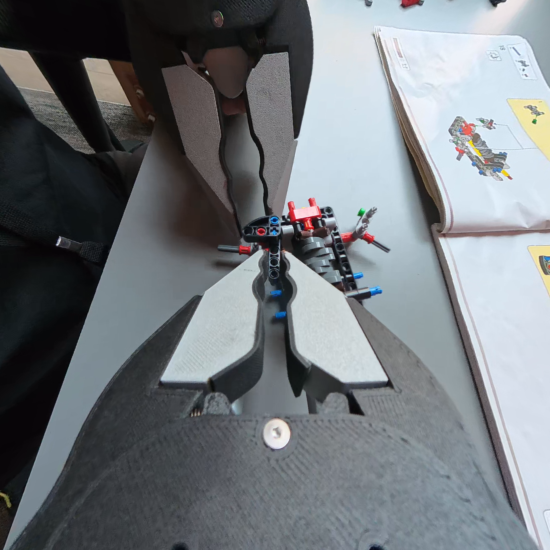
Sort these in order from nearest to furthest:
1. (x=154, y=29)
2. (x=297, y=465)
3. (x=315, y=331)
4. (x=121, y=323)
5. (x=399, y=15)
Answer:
(x=297, y=465), (x=315, y=331), (x=154, y=29), (x=121, y=323), (x=399, y=15)

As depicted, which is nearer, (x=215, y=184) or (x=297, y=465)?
(x=297, y=465)

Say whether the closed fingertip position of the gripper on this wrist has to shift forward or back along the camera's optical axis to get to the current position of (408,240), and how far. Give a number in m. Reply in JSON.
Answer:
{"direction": "forward", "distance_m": 0.045}

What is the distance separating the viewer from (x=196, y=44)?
11.8 cm

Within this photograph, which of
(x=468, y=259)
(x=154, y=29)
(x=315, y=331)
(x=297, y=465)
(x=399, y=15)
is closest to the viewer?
(x=297, y=465)

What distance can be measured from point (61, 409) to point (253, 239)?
159mm

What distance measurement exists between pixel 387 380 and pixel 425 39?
39.6cm

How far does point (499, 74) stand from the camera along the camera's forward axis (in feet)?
0.868

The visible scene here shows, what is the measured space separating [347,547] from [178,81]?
0.181 m

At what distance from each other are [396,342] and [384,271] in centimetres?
12.4

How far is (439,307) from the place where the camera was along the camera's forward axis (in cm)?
18.3

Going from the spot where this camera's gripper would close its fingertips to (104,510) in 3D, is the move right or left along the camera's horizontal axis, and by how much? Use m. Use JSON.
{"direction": "left", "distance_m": 0.029}

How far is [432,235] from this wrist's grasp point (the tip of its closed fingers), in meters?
0.148

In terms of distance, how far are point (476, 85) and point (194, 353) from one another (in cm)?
38.7

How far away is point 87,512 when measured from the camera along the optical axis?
4.0cm

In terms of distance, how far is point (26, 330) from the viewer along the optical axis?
0.514ft

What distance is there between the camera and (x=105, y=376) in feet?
0.491

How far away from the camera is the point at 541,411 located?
6.41 inches

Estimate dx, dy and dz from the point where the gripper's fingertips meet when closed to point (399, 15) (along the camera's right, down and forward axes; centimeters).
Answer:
(15.2, -30.1, 12.8)

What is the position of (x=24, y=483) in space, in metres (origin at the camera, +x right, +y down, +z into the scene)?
(-0.232, 0.193, 0.214)

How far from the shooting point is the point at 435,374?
16.8cm

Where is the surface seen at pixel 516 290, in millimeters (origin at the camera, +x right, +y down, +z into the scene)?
(197, 12, 188)

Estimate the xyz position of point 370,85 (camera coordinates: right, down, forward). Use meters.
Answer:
(0.102, -0.202, 0.245)

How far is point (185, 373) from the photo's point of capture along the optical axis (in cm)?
6.6

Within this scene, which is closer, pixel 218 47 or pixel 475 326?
pixel 218 47

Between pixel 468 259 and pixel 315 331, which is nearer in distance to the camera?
pixel 315 331

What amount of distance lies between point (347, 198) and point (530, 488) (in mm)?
236
